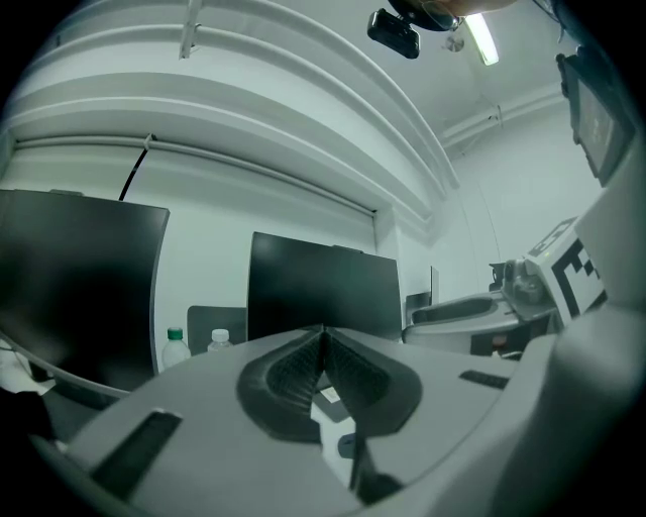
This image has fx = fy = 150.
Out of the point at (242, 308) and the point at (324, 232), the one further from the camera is the point at (324, 232).
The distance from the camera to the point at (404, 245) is 50 in.
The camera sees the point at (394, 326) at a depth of 19 in.
